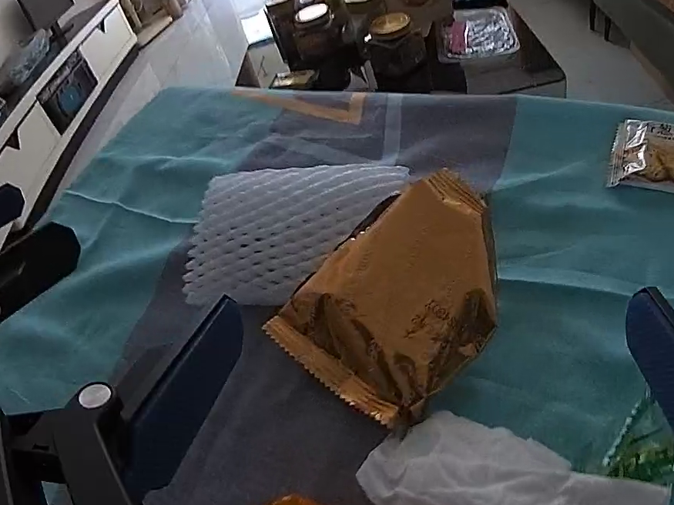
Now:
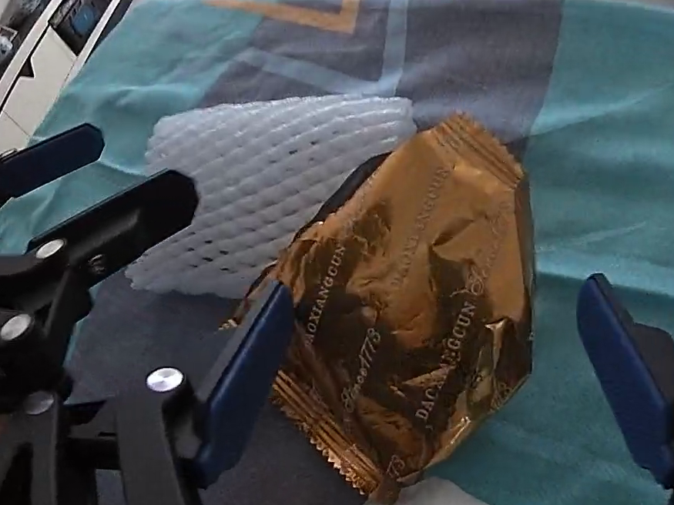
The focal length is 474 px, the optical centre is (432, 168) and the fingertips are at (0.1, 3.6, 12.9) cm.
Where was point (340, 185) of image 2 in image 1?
[362, 220]
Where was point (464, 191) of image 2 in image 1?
[450, 213]
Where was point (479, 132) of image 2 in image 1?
[458, 179]
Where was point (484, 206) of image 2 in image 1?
[463, 223]
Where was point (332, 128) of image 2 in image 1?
[354, 184]
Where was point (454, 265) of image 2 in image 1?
[443, 259]
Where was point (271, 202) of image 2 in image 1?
[309, 234]
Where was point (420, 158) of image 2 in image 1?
[420, 194]
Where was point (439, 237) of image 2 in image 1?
[433, 245]
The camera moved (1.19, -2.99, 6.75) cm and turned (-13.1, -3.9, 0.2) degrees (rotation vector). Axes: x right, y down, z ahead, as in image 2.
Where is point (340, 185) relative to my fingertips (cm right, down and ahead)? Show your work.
Same point in image 1: (362, 220)
Lens distortion: small
Without the rotation = (362, 220) rotated by (13.1, 3.9, -0.2) degrees = (395, 111)
Disparity in y = 111 - 185 = -74 px
Pixels from centre = 111 - 168 = -57 px
Depth = (focal length × move down - pixels from centre × move ahead) / disparity = (474 × (-2.99) - (-57) × 6.75) / (-74) = (-1417.26 - (-384.75)) / (-74) = -1032.51 / (-74) = 14.0 cm
Right of the camera = (x - centre x) × depth / focal length = (340 - 432) × 14.0 / 474 = -2.7 cm
Down from the camera = (y - centre y) × depth / focal length = (185 - 168) × 14.0 / 474 = 0.5 cm
Offset = (right, down, depth) - fingertips = (-2.7, 0.5, 14.0) - (0.1, 3.6, 12.9) = (-2.8, -3.1, 1.1) cm
Would the fingertips close on that exact spot? no
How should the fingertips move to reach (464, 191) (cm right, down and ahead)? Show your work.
Same point in image 1: (450, 213)
Lens distortion: small
Without the rotation = (450, 213) rotated by (13.1, 3.9, -0.2) degrees = (483, 104)
Disparity in y = 104 - 191 = -87 px
Pixels from centre = 104 - 168 = -64 px
Depth = (focal length × move down - pixels from centre × move ahead) / disparity = (474 × (-2.99) - (-64) × 6.75) / (-87) = (-1417.26 - (-432)) / (-87) = -985.26 / (-87) = 11.3 cm
Right of the camera = (x - centre x) × depth / focal length = (464 - 432) × 11.3 / 474 = 0.8 cm
Down from the camera = (y - centre y) × depth / focal length = (191 - 168) × 11.3 / 474 = 0.5 cm
Offset = (right, down, depth) - fingertips = (0.8, 0.5, 11.3) - (0.1, 3.6, 12.9) = (0.7, -3.1, -1.6) cm
Would the fingertips close on that exact spot? no
